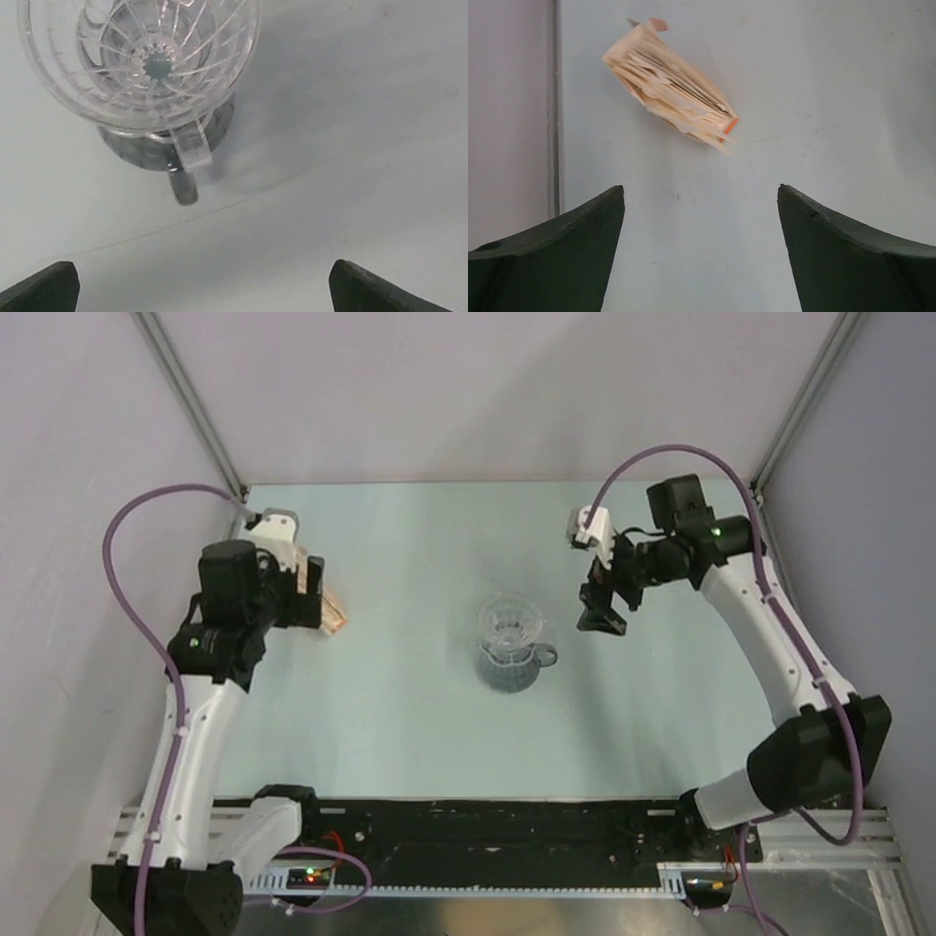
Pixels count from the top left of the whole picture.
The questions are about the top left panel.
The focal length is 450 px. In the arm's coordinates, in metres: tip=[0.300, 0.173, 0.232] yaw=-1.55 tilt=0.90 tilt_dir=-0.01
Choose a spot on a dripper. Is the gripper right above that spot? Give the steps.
Dripper: at (139, 38)
Going straight down, the gripper lands at: (195, 242)
Offset right in the image ≈ -0.033 m
Offset up in the image ≈ 0.125 m
Image right, in the arm's axes = (cos(yaw), sin(yaw)) = (cos(-1.55), sin(-1.55)) = (0.021, -1.000)
Image up, in the arm's axes = (-sin(yaw), cos(yaw)) = (1.000, 0.021)
Move = offset right × image right + offset up × image up = -0.033 × (0.021, -1.000) + 0.125 × (1.000, 0.021) = (0.124, 0.036) m
Goal = tip + move = (0.300, 0.173) + (0.124, 0.036) = (0.424, 0.209) m
Distance to move = √(0.124² + 0.036²) = 0.129 m
Lined up (within 0.02 m)? 0.129 ≥ 0.02, so no
